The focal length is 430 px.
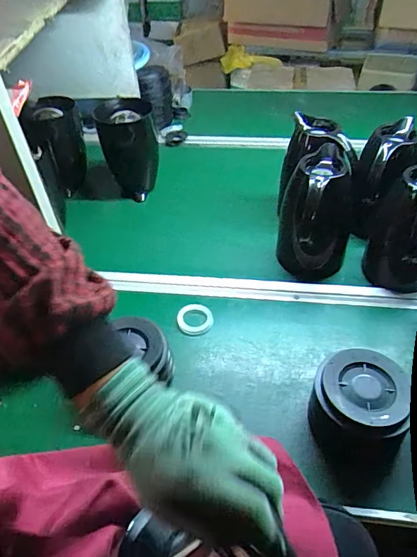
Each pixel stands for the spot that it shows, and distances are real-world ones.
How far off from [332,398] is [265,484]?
264 millimetres

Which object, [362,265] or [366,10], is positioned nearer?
[362,265]

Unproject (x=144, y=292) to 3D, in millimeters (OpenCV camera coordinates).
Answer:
(-113, 25, 759)

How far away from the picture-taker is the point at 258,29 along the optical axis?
2.074 metres

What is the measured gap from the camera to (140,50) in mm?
1190

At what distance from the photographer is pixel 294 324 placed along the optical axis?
69.1 centimetres

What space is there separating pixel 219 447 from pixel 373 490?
0.321 meters

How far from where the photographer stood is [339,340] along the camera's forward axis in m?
0.661

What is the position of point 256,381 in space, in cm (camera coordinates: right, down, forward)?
(6.9, 14.8, 62.5)

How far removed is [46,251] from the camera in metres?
0.321

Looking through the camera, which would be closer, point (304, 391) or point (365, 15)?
point (304, 391)

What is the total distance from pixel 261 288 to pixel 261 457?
46.9 cm

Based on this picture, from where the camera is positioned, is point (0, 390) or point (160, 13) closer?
point (0, 390)

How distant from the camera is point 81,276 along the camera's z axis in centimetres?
32.8

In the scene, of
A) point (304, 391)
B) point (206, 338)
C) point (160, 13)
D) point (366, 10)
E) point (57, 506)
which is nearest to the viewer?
point (57, 506)

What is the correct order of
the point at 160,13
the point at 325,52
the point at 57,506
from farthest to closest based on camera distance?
the point at 160,13 > the point at 325,52 > the point at 57,506

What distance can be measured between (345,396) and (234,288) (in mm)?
289

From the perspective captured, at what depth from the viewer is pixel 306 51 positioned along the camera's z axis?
208.9 centimetres

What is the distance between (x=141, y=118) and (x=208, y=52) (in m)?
1.739

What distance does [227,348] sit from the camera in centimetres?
66.5

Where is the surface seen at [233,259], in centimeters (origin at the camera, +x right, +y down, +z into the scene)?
(4.9, -3.8, 84.0)

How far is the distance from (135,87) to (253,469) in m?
0.986

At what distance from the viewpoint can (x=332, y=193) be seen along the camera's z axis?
2.582ft
